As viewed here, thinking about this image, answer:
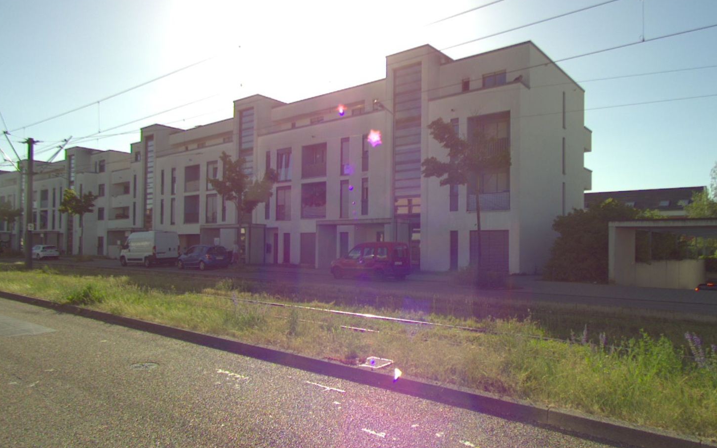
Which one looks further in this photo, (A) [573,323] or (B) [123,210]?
(B) [123,210]

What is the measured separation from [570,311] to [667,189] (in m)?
66.6

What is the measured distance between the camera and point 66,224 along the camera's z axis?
6157cm

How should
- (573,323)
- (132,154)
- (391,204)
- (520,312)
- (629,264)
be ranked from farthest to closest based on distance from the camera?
1. (132,154)
2. (391,204)
3. (629,264)
4. (520,312)
5. (573,323)

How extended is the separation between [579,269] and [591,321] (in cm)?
1251

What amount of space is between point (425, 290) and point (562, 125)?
19.5 meters

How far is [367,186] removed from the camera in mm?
32171

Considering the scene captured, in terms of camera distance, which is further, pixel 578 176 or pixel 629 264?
pixel 578 176

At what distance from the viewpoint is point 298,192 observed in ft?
118

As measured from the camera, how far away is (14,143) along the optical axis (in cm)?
2742

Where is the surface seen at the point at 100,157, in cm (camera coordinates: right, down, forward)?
(-3137, -791, 5995)

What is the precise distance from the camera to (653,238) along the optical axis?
2529cm

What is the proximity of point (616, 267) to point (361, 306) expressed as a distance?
13.5 m

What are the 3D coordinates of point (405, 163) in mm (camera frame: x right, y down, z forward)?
(2849, -3611, 30311)

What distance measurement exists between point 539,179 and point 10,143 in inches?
1142

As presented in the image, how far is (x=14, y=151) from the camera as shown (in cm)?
2639

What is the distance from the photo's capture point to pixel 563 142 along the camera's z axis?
31.6 m

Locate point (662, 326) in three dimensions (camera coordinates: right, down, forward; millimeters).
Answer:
(5631, 1850, 9169)

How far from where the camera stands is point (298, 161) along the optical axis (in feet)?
118

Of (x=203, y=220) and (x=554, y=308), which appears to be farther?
(x=203, y=220)

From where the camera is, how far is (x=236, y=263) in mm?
33026

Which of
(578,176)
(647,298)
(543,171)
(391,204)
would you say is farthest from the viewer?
(578,176)

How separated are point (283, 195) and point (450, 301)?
25206 millimetres
